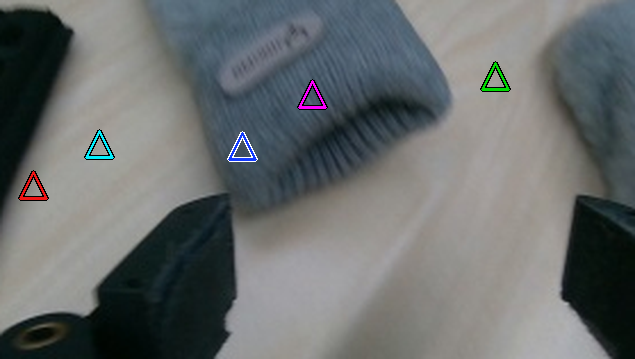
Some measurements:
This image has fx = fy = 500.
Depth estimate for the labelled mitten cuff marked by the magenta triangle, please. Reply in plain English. It's about 15.1 cm away.
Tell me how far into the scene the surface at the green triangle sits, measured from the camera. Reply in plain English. I'd say 21.0 cm.
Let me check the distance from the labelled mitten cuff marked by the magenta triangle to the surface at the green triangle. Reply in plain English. They're about 10.0 cm apart.
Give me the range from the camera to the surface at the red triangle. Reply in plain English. 17.8 cm from the camera.
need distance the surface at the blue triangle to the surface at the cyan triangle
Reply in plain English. Close to 6.4 cm.
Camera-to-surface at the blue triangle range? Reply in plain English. It's about 15.7 cm away.
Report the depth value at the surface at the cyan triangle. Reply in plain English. Roughly 18.7 cm from the viewpoint.
